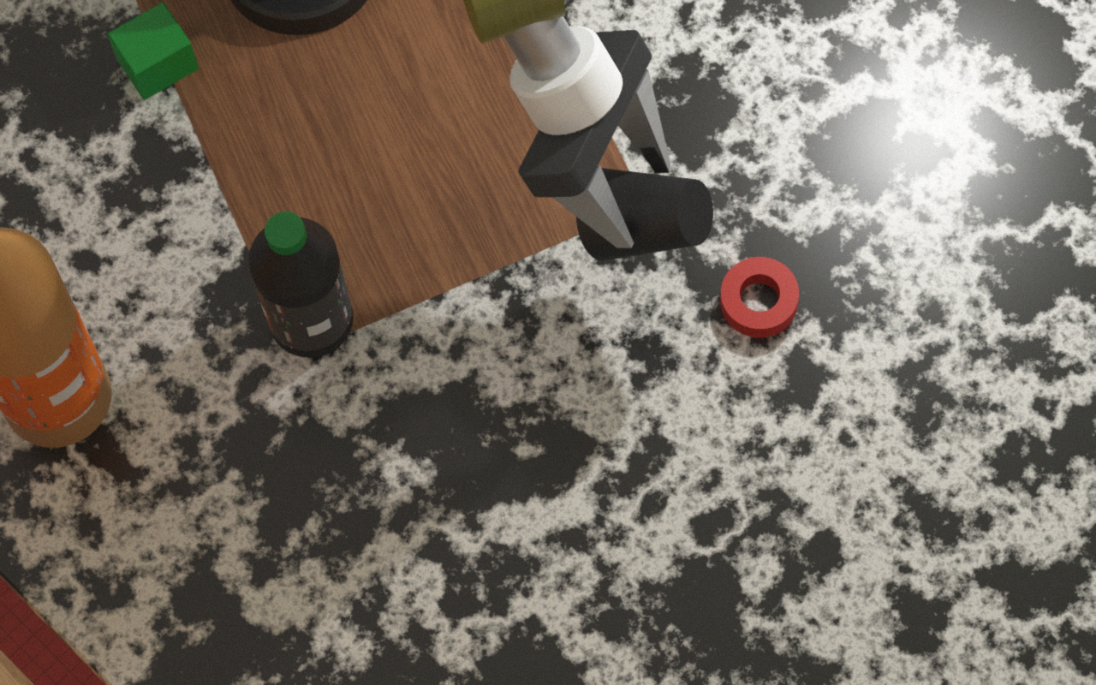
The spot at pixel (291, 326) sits 8 feet from the camera.
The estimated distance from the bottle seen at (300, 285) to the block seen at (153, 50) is 1 foot.
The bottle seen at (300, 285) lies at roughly 8 feet from the camera.
